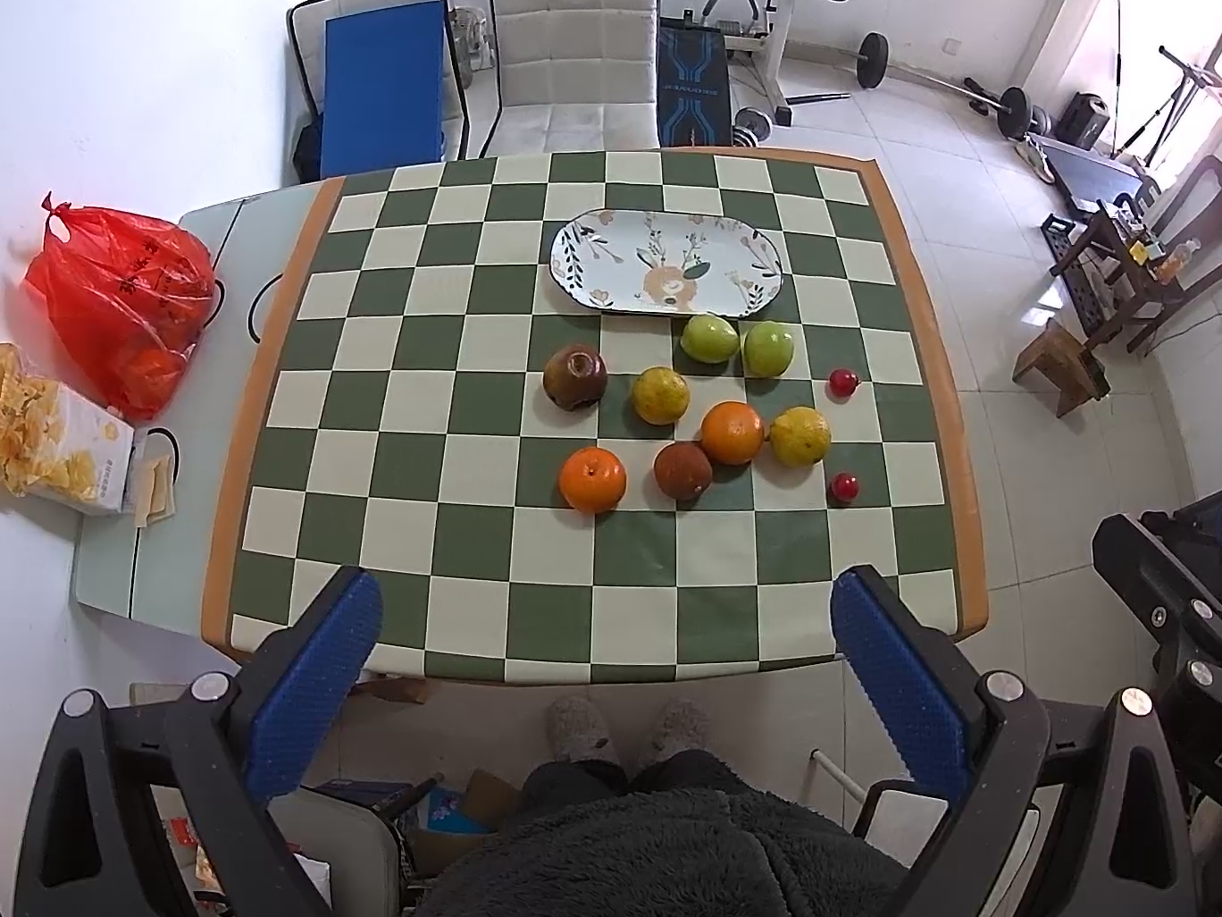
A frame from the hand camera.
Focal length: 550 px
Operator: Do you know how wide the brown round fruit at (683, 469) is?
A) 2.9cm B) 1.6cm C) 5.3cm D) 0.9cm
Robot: C) 5.3cm
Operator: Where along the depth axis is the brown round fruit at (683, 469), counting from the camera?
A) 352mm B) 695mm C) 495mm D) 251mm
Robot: C) 495mm
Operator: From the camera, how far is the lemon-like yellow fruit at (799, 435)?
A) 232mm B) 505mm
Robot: B) 505mm
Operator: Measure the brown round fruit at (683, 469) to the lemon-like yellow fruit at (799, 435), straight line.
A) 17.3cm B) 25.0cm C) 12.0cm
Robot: C) 12.0cm
